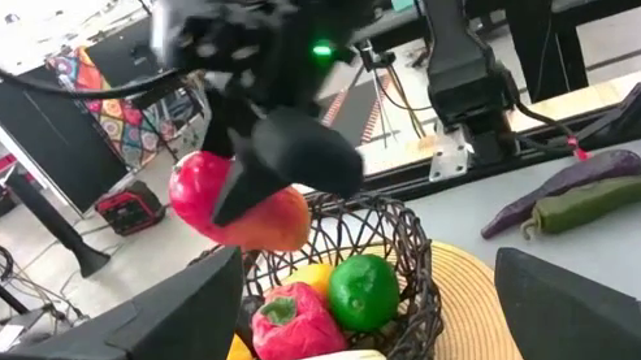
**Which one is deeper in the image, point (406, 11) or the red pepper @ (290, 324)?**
Looks like point (406, 11).

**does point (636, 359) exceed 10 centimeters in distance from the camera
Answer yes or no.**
No.

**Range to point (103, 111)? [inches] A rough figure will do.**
188 inches, roughly.

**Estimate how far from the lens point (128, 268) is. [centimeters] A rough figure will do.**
It's 313 centimeters away.

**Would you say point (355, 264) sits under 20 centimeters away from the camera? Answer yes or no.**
No.

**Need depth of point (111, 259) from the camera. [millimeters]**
Its depth is about 3437 millimeters.

